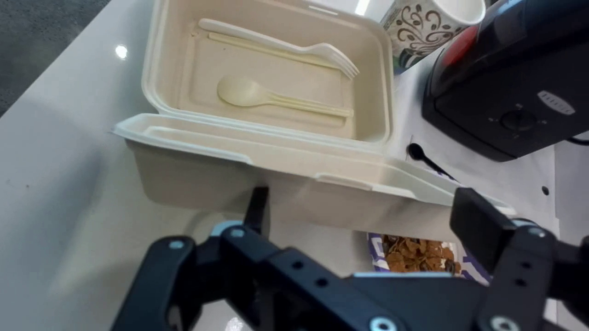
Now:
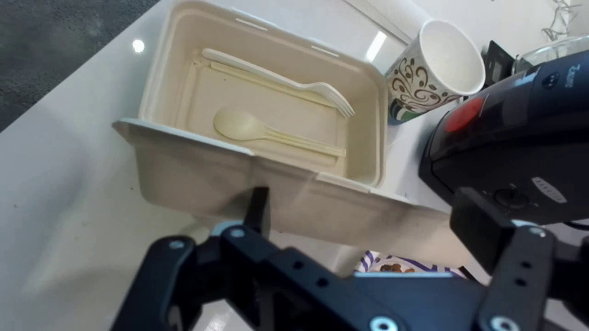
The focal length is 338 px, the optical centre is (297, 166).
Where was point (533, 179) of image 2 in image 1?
[538, 94]
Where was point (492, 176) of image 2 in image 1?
[496, 100]
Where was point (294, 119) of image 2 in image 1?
[290, 74]
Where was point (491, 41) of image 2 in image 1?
out of view
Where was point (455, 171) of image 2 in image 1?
[458, 104]
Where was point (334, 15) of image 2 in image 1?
out of view
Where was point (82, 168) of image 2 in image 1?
[90, 145]
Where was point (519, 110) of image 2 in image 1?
[515, 26]
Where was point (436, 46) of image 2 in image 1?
out of view
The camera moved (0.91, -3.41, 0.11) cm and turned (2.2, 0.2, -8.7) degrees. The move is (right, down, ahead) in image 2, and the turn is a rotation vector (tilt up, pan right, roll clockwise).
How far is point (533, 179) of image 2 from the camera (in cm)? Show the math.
Same point in image 1: (538, 94)
Lens distortion: small
Corrected for the turn = (538, 94) rotated by (-2.2, -0.2, 8.7) degrees = (542, 144)
Disparity in y = 144 - 179 = -35 px
Pixels from centre = 144 - 166 = -22 px
Depth = (focal length * move down - pixels from centre * move ahead) / disparity = (338 * (-3.41) - (-22) * 0.11) / (-35) = (-1152.58 - (-2.42)) / (-35) = -1150.16 / (-35) = 32.9 cm
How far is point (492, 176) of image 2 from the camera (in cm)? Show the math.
Same point in image 1: (496, 100)
Lens distortion: small
Corrected for the turn = (496, 100) rotated by (-2.2, -0.2, 8.7) degrees = (500, 144)
Disparity in y = 144 - 176 = -32 px
Pixels from centre = 144 - 166 = -22 px
Depth = (focal length * move down - pixels from centre * move ahead) / disparity = (338 * (-3.41) - (-22) * 0.11) / (-32) = (-1152.58 - (-2.42)) / (-32) = -1150.16 / (-32) = 35.9 cm
